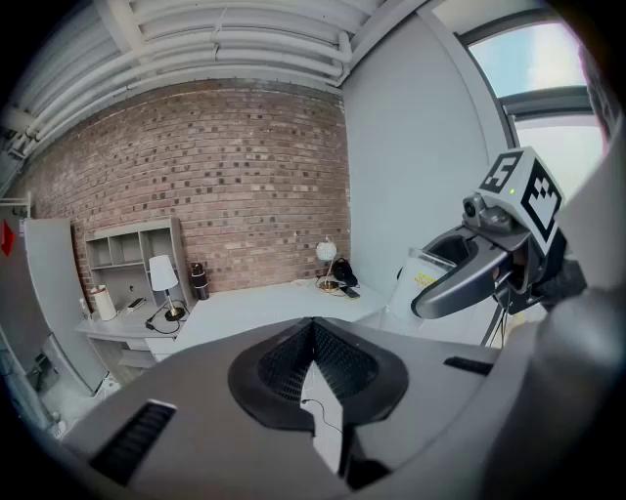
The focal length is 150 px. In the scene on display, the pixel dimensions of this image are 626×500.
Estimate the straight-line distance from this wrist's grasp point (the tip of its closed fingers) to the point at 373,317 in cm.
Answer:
88.1

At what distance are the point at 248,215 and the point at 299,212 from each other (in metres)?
0.39

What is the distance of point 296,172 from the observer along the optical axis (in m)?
1.07

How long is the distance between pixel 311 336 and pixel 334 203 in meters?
1.25

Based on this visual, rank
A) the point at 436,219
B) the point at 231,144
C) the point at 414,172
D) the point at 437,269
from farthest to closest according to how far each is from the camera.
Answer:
the point at 231,144
the point at 414,172
the point at 436,219
the point at 437,269

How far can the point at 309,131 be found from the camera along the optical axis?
104.0 centimetres

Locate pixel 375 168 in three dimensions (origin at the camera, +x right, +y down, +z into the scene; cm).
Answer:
(46.6, -60.8, 97.1)

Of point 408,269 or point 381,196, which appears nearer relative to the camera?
point 408,269

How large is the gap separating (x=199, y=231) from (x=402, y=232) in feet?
4.48

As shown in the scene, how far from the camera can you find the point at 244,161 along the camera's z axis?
91.4cm

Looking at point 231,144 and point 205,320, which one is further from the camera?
point 231,144

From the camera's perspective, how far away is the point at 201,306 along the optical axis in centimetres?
79.7

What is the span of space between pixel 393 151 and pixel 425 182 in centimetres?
32.1

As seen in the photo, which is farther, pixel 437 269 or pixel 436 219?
pixel 436 219

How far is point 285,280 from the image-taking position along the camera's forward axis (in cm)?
119.3

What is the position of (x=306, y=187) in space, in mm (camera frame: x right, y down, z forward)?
(-47, -495, 1126)

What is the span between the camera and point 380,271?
3.441 feet

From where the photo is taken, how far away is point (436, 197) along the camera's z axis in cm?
61.3

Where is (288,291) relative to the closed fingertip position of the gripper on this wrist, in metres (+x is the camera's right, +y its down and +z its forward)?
(-0.187, 0.254, 0.941)

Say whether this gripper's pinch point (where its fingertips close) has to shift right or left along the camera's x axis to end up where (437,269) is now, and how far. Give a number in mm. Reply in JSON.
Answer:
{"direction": "right", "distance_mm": 106}

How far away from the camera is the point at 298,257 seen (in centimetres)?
120.5

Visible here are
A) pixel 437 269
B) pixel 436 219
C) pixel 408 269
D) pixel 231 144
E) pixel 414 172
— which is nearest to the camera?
pixel 437 269

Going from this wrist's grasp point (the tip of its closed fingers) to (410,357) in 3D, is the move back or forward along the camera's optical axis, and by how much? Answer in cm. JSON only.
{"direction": "back", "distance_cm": 6.4}

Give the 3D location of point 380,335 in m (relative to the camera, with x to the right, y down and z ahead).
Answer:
(0.037, 0.048, 0.071)

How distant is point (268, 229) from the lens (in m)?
1.07

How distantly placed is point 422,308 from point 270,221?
1079mm

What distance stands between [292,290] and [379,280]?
0.66m
